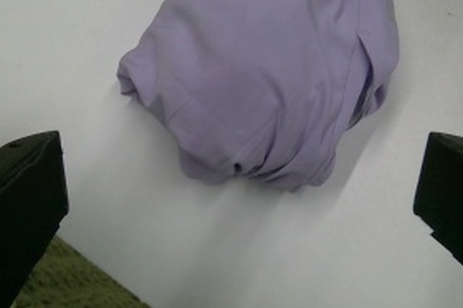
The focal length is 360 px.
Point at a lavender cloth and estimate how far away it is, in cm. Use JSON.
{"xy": [258, 67], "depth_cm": 18.0}
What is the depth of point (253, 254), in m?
0.214
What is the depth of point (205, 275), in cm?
21.1
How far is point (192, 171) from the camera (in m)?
0.211
